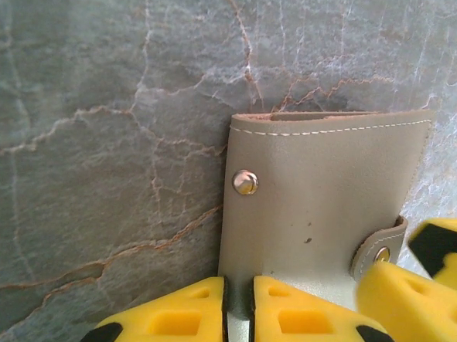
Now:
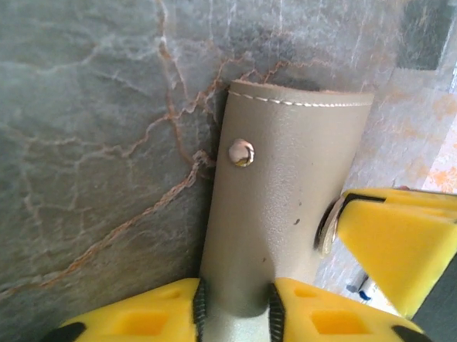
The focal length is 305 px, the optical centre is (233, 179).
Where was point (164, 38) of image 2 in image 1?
[249, 66]
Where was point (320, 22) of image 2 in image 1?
[380, 43]
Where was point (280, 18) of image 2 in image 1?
[341, 44]
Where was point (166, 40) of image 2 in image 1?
[250, 68]
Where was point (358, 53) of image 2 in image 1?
[422, 68]
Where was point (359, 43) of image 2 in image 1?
[422, 59]
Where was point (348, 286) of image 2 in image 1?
hidden
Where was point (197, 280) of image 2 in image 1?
on the gripper
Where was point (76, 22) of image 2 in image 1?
[193, 59]
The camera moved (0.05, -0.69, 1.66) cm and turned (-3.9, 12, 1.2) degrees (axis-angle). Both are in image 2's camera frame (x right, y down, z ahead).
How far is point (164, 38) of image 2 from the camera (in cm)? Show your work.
Match in image 1: (249, 66)
Lens distortion: small
With the camera's turn undone = (249, 66) rotated by (3.9, -12, -1.2) degrees = (182, 40)
Parallax in x = 182 - 164 = 18 px
Pixels from centre = 182 - 233 = -51 px
Depth = (focal length * move right - pixels from centre * move ahead) / parallax = (305 * 0.05 - (-51) * 1.66) / 18 = (15.25 - (-84.66)) / 18 = 99.91 / 18 = 5.6 cm
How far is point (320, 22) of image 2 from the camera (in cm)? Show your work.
Match in image 1: (380, 43)
Lens distortion: small
With the camera's turn undone = (380, 43) rotated by (3.9, -12, -1.2) degrees = (308, 26)
Parallax in x = 308 - 320 = -12 px
Pixels from centre = 308 - 233 = 75 px
Depth = (focal length * move right - pixels from centre * move ahead) / parallax = (305 * 0.05 - 75 * 1.66) / (-12) = (15.25 - 124.5) / (-12) = -109.25 / (-12) = 9.1 cm
